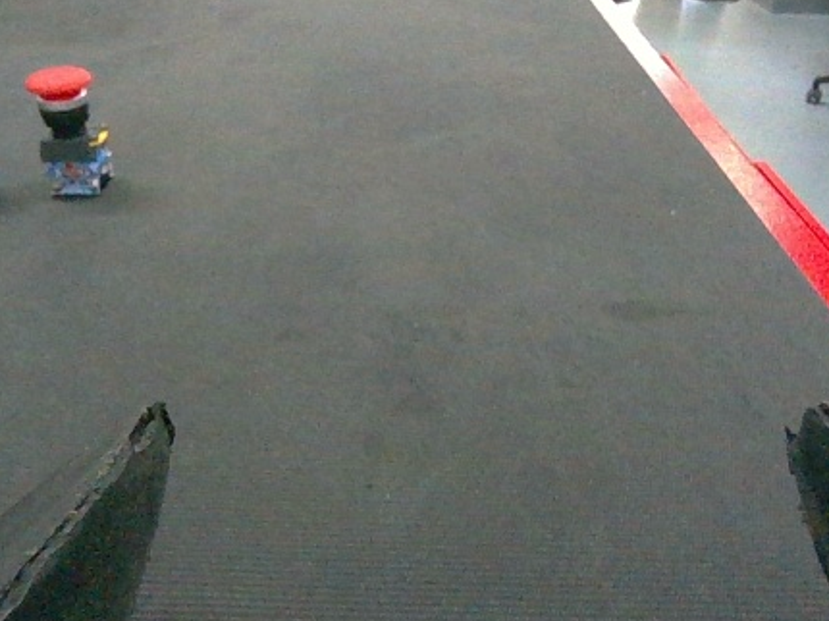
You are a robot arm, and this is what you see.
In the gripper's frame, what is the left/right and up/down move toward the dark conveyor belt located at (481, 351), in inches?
Move 0.9 in to the right and 6.3 in down.

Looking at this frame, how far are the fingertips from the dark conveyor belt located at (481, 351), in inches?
The gap is 10.8 in.

